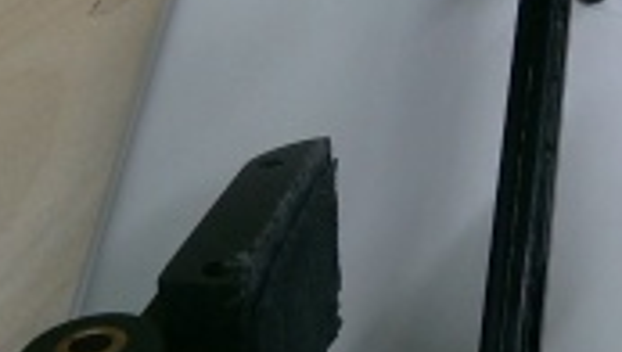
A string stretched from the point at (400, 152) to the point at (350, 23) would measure 3cm.
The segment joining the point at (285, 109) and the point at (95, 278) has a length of 5cm.
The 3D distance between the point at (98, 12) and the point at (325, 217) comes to 11cm.
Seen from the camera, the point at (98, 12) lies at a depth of 19cm.
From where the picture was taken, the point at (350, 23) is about 17cm away.
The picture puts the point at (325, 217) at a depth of 10cm.
